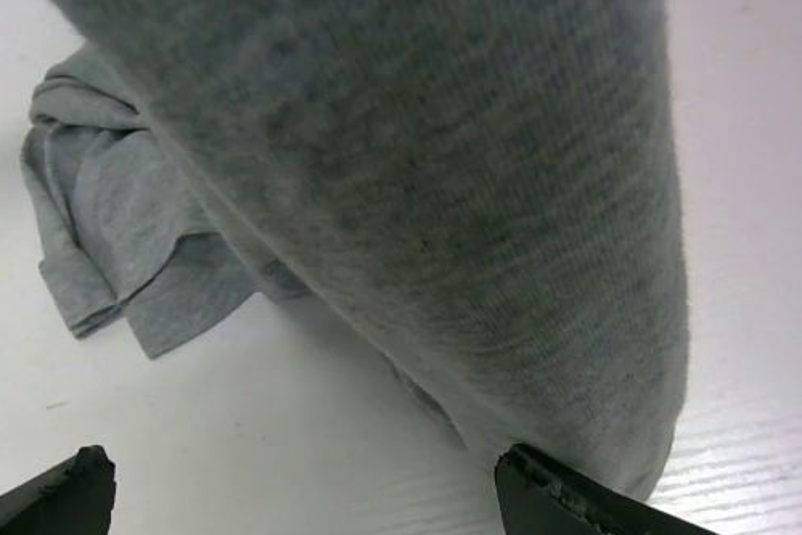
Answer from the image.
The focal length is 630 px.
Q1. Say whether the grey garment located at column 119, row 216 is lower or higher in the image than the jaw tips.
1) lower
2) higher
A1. 2) higher

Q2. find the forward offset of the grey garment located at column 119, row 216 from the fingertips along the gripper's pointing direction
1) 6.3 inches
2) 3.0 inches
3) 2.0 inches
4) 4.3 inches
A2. 1) 6.3 inches

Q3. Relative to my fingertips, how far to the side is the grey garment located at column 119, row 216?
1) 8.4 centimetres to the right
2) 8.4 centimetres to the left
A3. 2) 8.4 centimetres to the left

